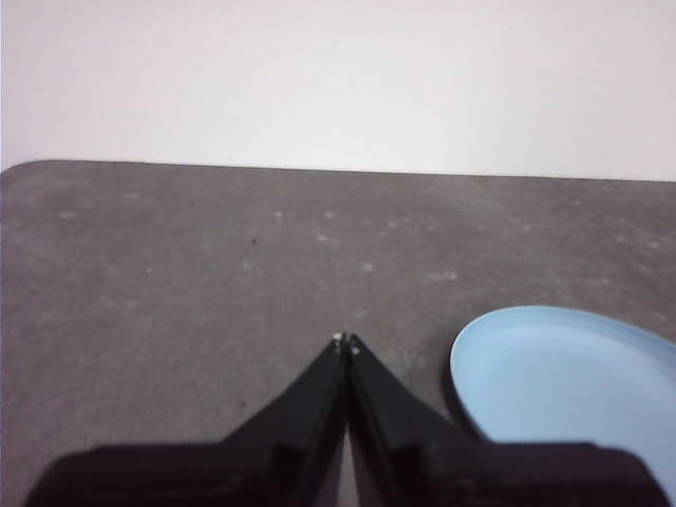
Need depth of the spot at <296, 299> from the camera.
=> Approximately 435 mm.
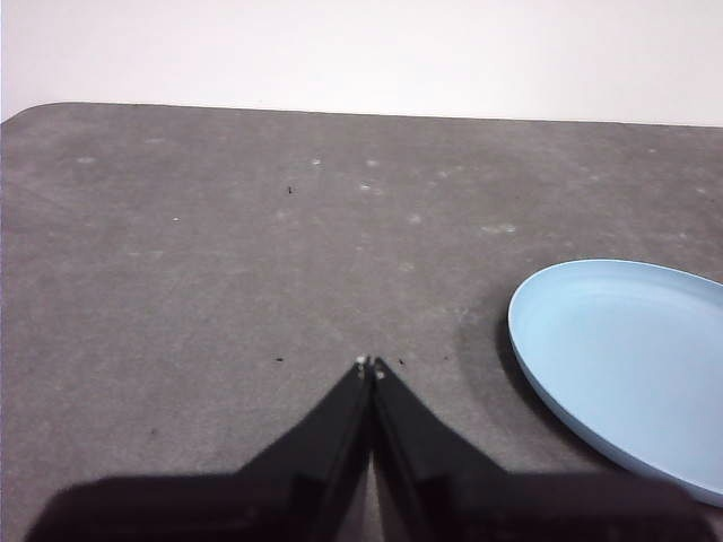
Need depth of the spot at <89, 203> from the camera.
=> Approximately 461 mm.
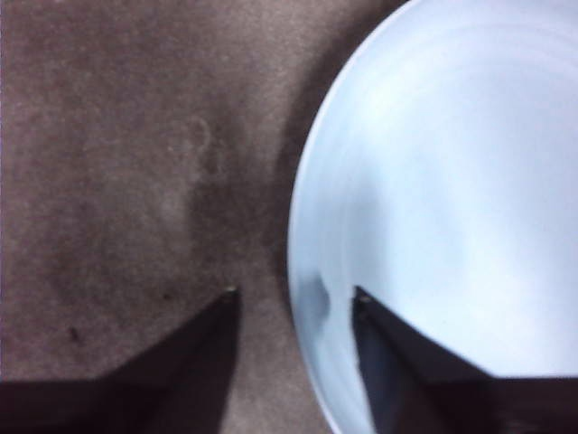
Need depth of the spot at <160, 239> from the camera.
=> Approximately 136 mm.
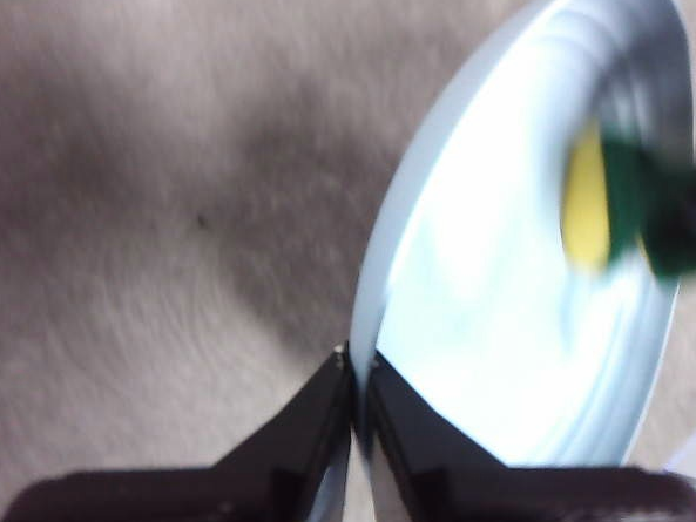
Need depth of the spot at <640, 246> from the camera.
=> Approximately 204 mm.
